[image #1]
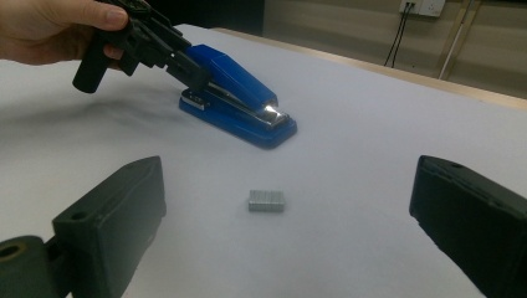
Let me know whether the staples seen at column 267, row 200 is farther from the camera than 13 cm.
yes
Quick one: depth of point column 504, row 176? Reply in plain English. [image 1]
21.0 cm.
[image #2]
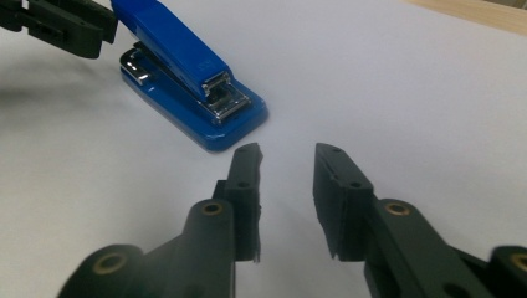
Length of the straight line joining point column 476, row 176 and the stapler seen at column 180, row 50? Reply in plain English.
It comes to 17.8 cm.
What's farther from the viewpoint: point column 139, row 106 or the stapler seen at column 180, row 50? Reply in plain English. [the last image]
Point column 139, row 106, I'd say.
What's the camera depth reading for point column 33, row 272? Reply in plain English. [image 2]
12.7 cm from the camera.
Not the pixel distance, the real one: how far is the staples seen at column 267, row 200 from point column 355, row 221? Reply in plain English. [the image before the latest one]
About 5.9 cm.
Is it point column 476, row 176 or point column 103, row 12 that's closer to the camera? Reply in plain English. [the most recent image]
Closer: point column 476, row 176
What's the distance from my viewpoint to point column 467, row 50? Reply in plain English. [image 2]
Roughly 20.7 cm.
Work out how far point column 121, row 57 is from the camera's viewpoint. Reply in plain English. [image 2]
It's roughly 21.2 cm from the lens.
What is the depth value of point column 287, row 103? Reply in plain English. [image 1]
30.7 cm or so.
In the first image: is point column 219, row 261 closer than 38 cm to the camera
yes
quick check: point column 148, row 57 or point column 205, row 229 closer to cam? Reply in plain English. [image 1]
Should be point column 205, row 229.
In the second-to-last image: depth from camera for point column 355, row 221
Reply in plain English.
I'd say 17.6 cm.
